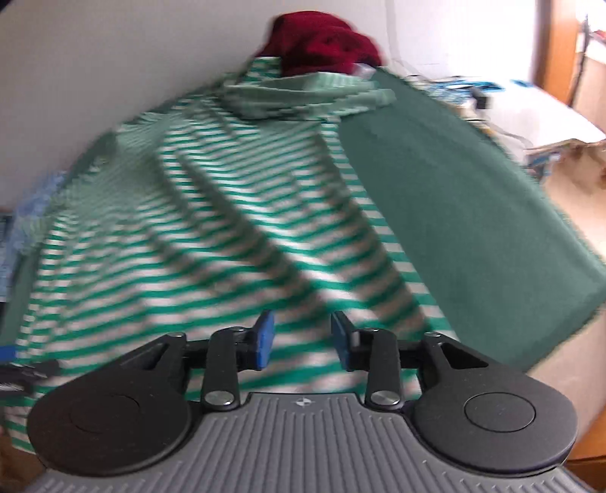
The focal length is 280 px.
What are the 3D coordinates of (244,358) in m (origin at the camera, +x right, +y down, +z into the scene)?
(-0.020, 0.035, 0.084)

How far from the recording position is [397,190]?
27.6 cm

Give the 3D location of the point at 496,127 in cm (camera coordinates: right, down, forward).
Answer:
(44.3, -28.8, 50.5)

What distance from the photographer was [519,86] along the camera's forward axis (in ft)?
2.248

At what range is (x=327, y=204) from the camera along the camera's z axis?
0.269 metres

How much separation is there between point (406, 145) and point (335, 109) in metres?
0.117

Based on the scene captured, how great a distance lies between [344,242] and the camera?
24.0cm

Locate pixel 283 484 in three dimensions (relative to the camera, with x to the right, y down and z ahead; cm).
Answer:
(-0.4, 3.8, 3.4)

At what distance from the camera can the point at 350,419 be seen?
5.0 centimetres

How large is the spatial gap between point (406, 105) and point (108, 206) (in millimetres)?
470

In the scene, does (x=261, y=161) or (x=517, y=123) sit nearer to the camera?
(x=261, y=161)

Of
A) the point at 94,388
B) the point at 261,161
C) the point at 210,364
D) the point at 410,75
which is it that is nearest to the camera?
the point at 94,388

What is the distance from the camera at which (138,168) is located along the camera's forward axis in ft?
1.145

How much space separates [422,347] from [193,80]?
2.422 ft

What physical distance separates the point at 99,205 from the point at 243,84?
0.939 feet

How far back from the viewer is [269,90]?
1.177 feet

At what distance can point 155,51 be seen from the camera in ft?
1.553

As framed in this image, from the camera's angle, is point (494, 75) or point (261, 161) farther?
point (494, 75)

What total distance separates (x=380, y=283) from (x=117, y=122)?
30.17 inches

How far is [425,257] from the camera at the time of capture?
0.225 meters

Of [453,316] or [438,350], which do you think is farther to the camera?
[453,316]

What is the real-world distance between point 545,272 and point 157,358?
11.55 inches

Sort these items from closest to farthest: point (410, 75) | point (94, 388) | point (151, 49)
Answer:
point (94, 388), point (151, 49), point (410, 75)
